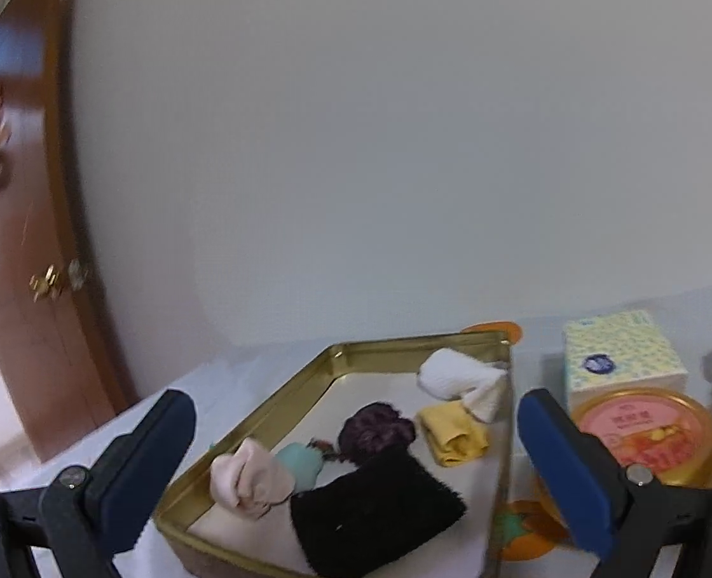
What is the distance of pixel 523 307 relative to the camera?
1.646 feet

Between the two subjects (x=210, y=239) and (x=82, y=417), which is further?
(x=82, y=417)

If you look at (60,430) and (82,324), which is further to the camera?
(60,430)

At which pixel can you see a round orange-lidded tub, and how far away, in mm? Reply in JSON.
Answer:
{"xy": [647, 436], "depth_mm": 151}

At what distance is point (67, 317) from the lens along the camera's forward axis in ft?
2.213

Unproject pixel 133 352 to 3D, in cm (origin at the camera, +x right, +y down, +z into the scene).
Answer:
(-54.3, 15.8, 82.9)

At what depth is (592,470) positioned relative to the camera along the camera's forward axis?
6.8cm

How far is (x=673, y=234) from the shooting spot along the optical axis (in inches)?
15.60

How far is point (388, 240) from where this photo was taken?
54.4cm

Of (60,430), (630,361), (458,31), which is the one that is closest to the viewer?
(630,361)

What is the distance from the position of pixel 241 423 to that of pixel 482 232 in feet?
1.246

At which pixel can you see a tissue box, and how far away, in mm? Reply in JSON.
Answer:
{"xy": [618, 366], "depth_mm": 223}

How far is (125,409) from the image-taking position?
0.732 meters

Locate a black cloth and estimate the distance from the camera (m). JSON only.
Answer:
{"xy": [374, 515], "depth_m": 0.195}

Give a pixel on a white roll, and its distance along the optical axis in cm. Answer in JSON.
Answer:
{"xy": [459, 385], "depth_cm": 30.6}

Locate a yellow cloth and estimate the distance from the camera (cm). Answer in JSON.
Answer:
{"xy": [453, 436], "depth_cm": 24.9}

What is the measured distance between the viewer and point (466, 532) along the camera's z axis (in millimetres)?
186

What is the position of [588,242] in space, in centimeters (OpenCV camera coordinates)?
(30.8, -6.1, 44.7)

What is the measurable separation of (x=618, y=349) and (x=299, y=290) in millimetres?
475

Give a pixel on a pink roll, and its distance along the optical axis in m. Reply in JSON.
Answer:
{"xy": [250, 486], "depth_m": 0.218}

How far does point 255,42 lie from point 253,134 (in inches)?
6.31

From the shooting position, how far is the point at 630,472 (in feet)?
0.209

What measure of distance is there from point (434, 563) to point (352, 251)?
1.473 feet
